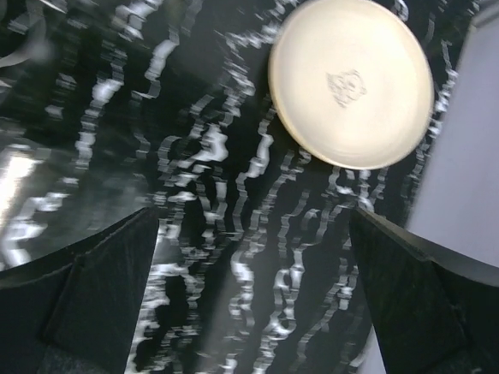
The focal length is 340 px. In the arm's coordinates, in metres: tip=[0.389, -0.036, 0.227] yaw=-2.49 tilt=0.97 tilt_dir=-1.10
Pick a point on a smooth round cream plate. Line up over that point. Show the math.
Smooth round cream plate: at (350, 80)
Spot straight below the gripper: (203, 205)
Gap right in the image ≈ 0.169 m
Gap up in the image ≈ 0.144 m
Image right, in the arm's axes = (cos(yaw), sin(yaw)) = (cos(-2.49), sin(-2.49)) = (-0.795, -0.606)
Image up, in the arm's axes = (-sin(yaw), cos(yaw)) = (0.606, -0.795)
Move = gap right × image right + gap up × image up = 0.169 × (-0.795, -0.606) + 0.144 × (0.606, -0.795) = (-0.047, -0.217) m
Target = tip + move = (0.389, -0.036) + (-0.047, -0.217) = (0.342, -0.253) m
Length of the move = √((-0.047)² + (-0.217)²) = 0.222 m
Lined up before the move (within 0.02 m)? 0.222 ≥ 0.02, so no
